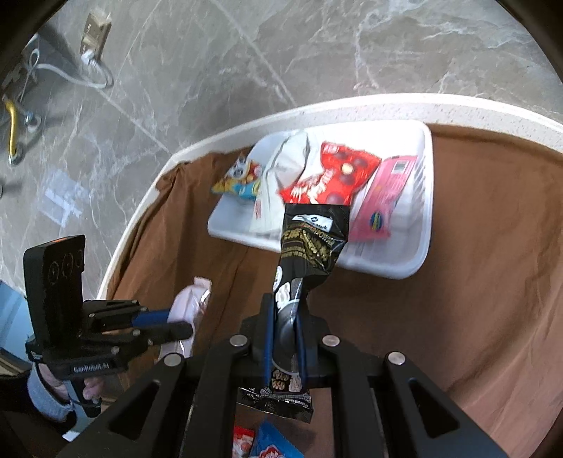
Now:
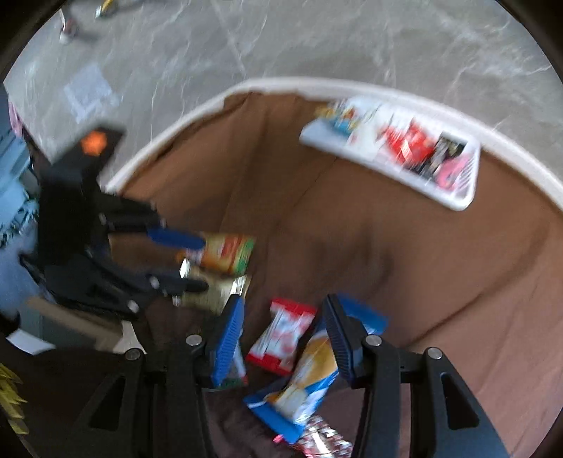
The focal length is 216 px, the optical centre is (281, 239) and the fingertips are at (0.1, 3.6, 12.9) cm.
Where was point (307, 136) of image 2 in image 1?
[215, 226]
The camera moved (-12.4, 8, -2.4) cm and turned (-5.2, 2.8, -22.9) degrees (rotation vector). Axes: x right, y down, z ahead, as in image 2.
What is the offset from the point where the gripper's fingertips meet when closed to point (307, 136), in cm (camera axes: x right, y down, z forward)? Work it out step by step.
Same point in image 1: (215, 226)
Lens distortion: small
Without the rotation = (215, 226) rotated by (5.2, -2.8, 22.9) degrees = (217, 179)
Parallax in x = 217 - 307 = -90 px
Pixels from centre = 217 - 281 = -64 px
Depth = (focal length * move right - pixels from centre * move ahead) / parallax = (216 * (-12.4) - (-64) * (-2.4)) / (-90) = (-2678.4 - 153.6) / (-90) = -2832 / (-90) = 31.5 cm
Right of the camera ≈ 4.1 cm
Down from the camera ≈ -16.4 cm
Offset = (right, down, depth) - fingertips = (4.1, -16.4, 31.5) - (0.1, 3.6, 12.9) = (4.0, -20.0, 18.6) cm
Would closing now pinch that exact spot? no
